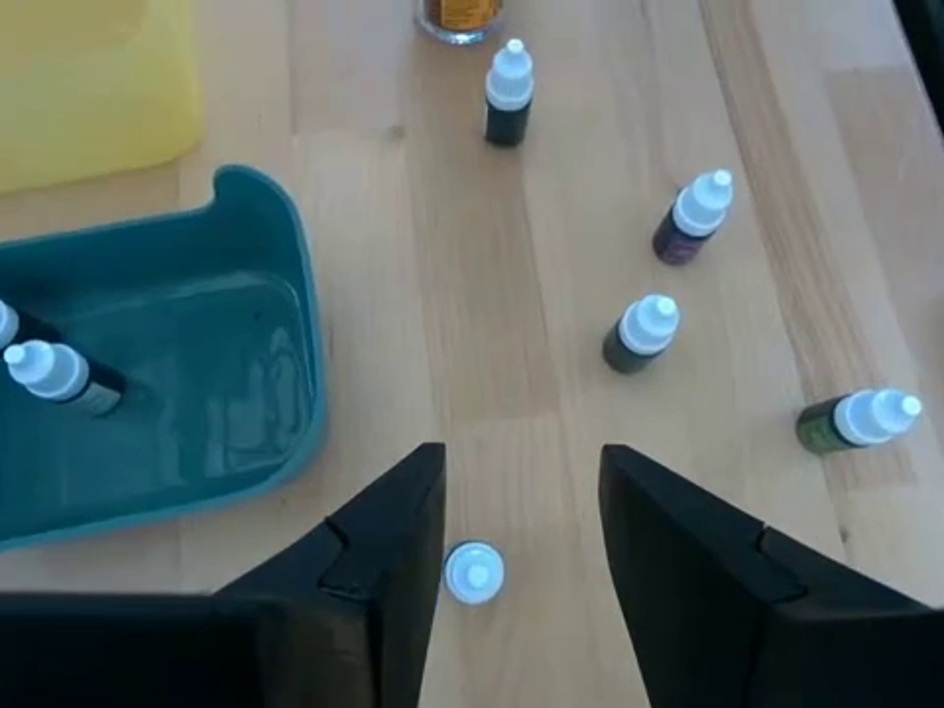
Teleop check — nudging the hand 5.2 cm forward, would it still be short of the bottle at <864, 415>? True or false? true
Give the lateral move that would center the gripper on the bottle at <864, 415>. Just about 12 cm right.
